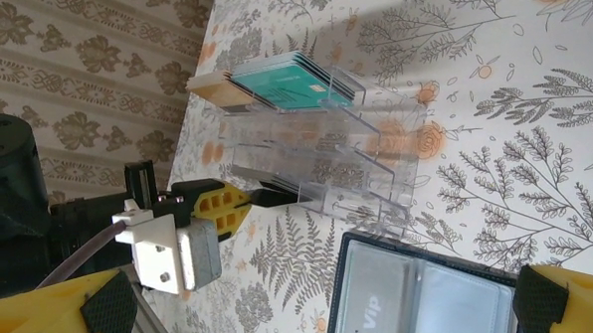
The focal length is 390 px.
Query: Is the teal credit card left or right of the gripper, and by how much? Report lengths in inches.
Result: left 0.9 inches
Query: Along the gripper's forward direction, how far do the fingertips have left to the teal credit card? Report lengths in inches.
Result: 7.4 inches
